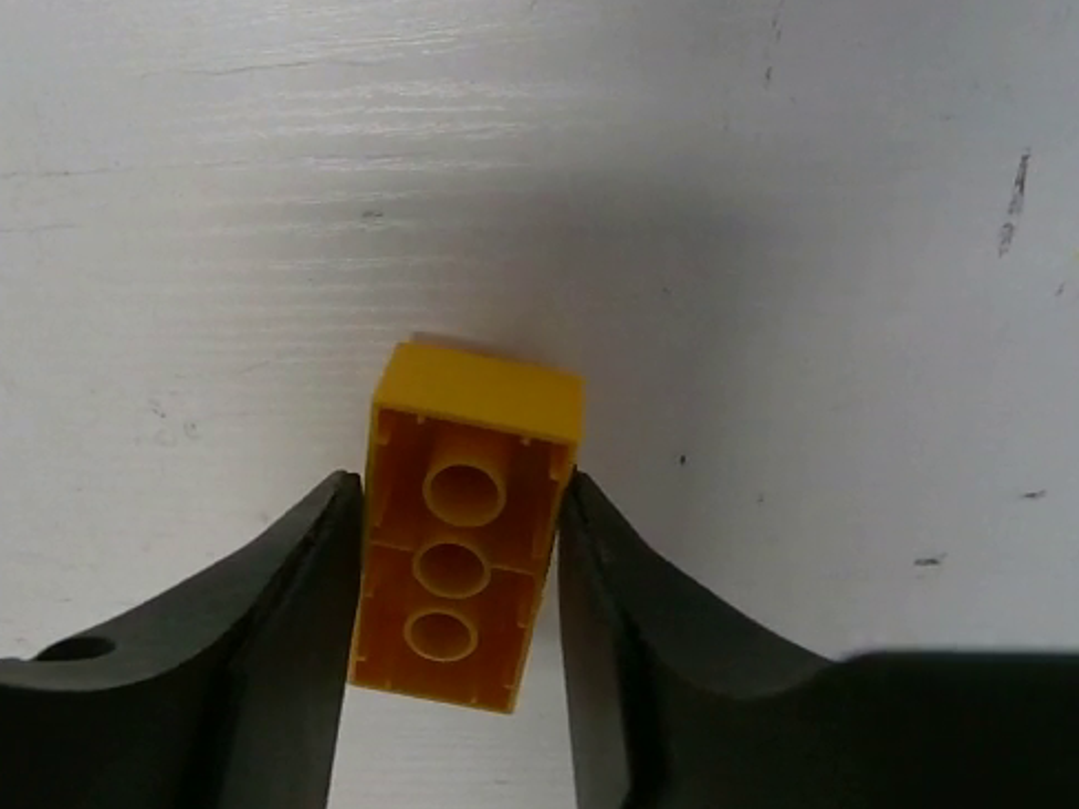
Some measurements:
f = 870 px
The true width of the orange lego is 1.2 inches.
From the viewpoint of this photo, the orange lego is 5.2 inches away.
